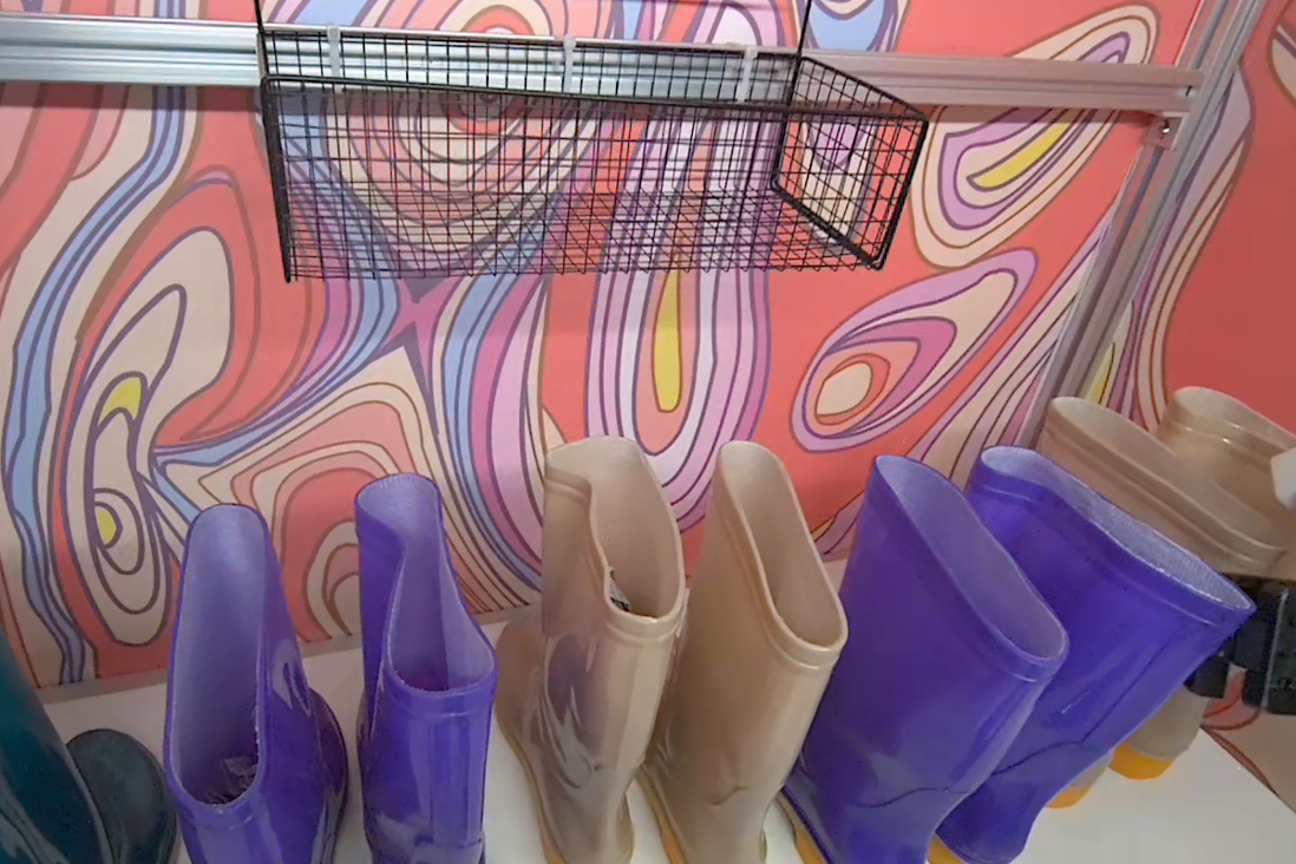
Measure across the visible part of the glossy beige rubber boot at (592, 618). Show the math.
Physical span ~ 28.2 cm
Edge pixels: (544, 847), (631, 442)
Span in pixels = sqrt((631 - 544)**2 + (847 - 442)**2) = 414 px
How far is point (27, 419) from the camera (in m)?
0.569
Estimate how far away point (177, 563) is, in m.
0.662
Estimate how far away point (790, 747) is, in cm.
42.6
